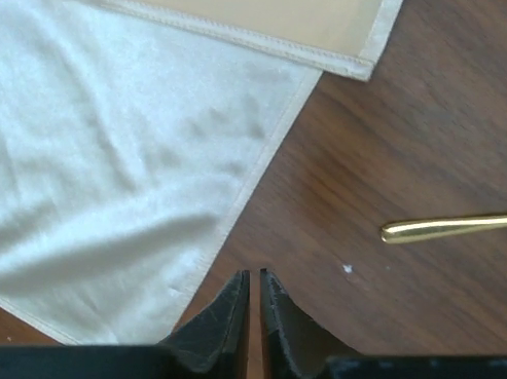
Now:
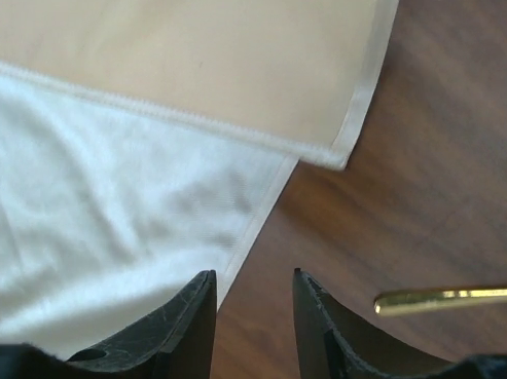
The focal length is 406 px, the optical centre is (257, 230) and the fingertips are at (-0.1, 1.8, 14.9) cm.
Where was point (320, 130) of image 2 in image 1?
[346, 40]
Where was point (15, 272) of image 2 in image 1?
[12, 205]
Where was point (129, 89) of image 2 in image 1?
out of view
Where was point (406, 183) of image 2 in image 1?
[421, 104]
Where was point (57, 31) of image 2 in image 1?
out of view
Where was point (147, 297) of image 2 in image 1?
[153, 231]
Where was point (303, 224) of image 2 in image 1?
[317, 147]
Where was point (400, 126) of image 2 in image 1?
[421, 42]
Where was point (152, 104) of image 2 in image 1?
[173, 13]
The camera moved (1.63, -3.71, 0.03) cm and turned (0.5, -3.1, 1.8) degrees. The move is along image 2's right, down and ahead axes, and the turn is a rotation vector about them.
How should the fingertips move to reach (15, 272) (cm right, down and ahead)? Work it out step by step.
Match in image 1: (12, 205)
Lens distortion: small
Without the rotation = (12, 205) rotated by (-0.5, 3.1, -1.8) degrees = (41, 216)
Shift in y = 216 − 272 = -56 px
Pixels from centre = 216 − 230 = -14 px
Depth = (focal length × move down − pixels from centre × move ahead) ÷ shift = (406 × (-3.71) − (-14) × 0.03) ÷ (-56) = (-1506.26 − (-0.42)) ÷ (-56) = -1505.84 ÷ (-56) = 26.9 cm
Right of the camera ≈ -16.1 cm
Down from the camera ≈ 2.9 cm
From the fingertips = (right, down, depth) − fingertips = (-16.1, 2.9, 26.9) − (-0.1, 1.8, 14.9) = (-16.0, 1.1, 12.0) cm
If I closed now, would that point be between the fingertips? no
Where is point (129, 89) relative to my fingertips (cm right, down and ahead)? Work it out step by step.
Match in image 1: out of view, so can't triangulate
Depth by eye ≈ 20.3 cm
Right of the camera = (x − centre x) × depth ÷ focal length = (129 − 257) × 20.3 ÷ 406 = -6.4 cm
Down from the camera = (y − centre y) × depth ÷ focal length = (89 − 230) × 20.3 ÷ 406 = -7.1 cm
From the fingertips = (right, down, depth) − fingertips = (-6.4, -7.1, 20.3) − (-0.1, 1.8, 14.9) = (-6.3, -8.9, 5.4) cm
If I closed now, would that point be between the fingertips? no
